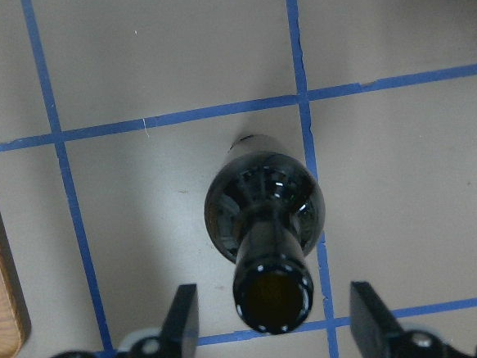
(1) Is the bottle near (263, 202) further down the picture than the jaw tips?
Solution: no
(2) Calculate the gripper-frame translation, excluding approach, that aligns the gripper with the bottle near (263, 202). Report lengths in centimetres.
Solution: left by 0.2 centimeters; up by 3.4 centimeters
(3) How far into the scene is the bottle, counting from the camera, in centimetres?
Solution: approximately 19.4 centimeters
